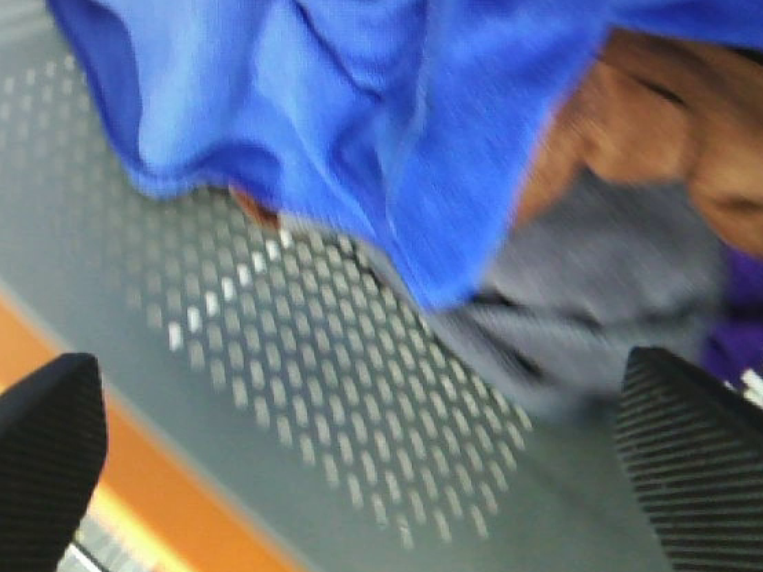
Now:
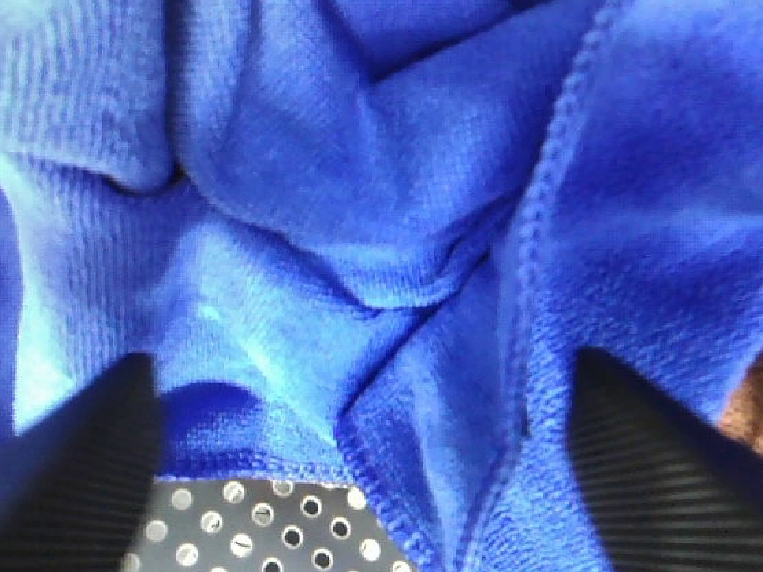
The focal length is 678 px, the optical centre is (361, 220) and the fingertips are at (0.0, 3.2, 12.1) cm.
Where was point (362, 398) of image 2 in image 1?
[346, 140]
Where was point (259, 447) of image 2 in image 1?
[278, 185]
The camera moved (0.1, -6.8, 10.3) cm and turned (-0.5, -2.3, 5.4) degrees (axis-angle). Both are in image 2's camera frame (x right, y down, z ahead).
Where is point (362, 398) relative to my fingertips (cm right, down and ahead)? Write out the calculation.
Match in image 1: (346, 140)
Lens distortion: small
With the camera's turn undone = (346, 140) rotated by (0.5, 2.3, -5.4) degrees = (365, 135)
Shift in y = 135 - 398 = -263 px
Pixels from centre = 135 - 220 = -85 px
Depth = (focal length · move down - pixels from centre · move ahead) / shift = (678 · (-6.8) - (-85) · 10.3) / (-263) = (-4610.4 - (-875.5)) / (-263) = -3734.9 / (-263) = 14.2 cm
Right of the camera = (x - centre x) · depth / focal length = (362 - 361) · 14.2 / 678 = 0.0 cm
Down from the camera = (y - centre y) · depth / focal length = (398 - 220) · 14.2 / 678 = 3.7 cm
Offset = (right, down, depth) - fingertips = (0.0, 3.7, 14.2) - (0.0, 3.2, 12.1) = (0.0, 0.5, 2.1) cm
Is that point where the fingertips would close? no
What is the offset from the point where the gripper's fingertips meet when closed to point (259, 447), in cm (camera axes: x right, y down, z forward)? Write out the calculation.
Match in image 1: (278, 185)
Lens distortion: small
With the camera's turn undone = (278, 185) rotated by (0.5, 2.3, -5.4) degrees = (302, 186)
Shift in y = 186 - 447 = -261 px
Pixels from centre = 186 - 220 = -34 px
Depth = (focal length · move down - pixels from centre · move ahead) / shift = (678 · (-6.8) - (-34) · 10.3) / (-261) = (-4610.4 - (-350.2)) / (-261) = -4260.2 / (-261) = 16.3 cm
Right of the camera = (x - centre x) · depth / focal length = (259 - 361) · 16.3 / 678 = -2.5 cm
Down from the camera = (y - centre y) · depth / focal length = (447 - 220) · 16.3 / 678 = 5.5 cm
Offset = (right, down, depth) - fingertips = (-2.5, 5.5, 16.3) - (0.0, 3.2, 12.1) = (-2.5, 2.3, 4.2) cm
Is that point where the fingertips would close? no
